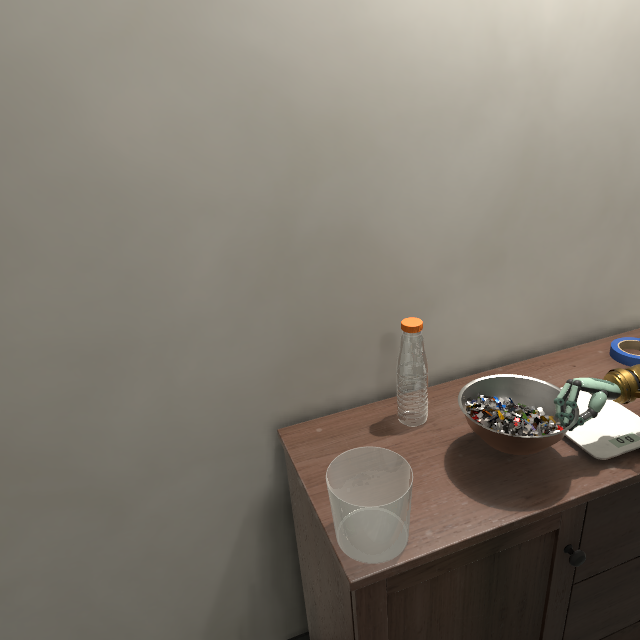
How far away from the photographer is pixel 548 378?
1257 millimetres

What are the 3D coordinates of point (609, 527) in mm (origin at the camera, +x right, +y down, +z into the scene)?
(557, 399, 1013)

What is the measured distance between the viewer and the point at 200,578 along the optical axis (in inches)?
50.01

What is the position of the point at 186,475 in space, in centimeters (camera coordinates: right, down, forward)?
(-29.0, 33.8, 114.4)

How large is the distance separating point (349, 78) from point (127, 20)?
14.67 inches

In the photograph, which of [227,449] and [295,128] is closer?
[295,128]

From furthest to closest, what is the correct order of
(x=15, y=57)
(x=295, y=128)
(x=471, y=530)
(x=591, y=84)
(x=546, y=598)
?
1. (x=591, y=84)
2. (x=546, y=598)
3. (x=295, y=128)
4. (x=471, y=530)
5. (x=15, y=57)

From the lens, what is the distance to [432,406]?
1192 millimetres

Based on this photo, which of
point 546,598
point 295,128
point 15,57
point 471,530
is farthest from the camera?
point 546,598

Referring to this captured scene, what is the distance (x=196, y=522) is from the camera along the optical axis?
47.31 inches

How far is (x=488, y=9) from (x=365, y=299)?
1.945 feet

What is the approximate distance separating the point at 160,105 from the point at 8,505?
31.98 inches

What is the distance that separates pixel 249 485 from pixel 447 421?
1.551 feet

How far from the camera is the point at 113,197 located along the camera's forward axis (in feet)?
2.897

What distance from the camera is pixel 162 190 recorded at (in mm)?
905

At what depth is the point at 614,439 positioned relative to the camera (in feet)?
3.338

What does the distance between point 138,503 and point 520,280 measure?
100.1 cm

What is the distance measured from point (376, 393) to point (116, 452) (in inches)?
22.76

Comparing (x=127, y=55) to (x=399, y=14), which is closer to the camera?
(x=127, y=55)

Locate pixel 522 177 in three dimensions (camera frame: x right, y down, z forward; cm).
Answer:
(43.9, -30.9, 114.3)

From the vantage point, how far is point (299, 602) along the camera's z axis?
142.2cm

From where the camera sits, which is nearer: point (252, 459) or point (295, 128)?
point (295, 128)

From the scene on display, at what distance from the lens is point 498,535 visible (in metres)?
0.882
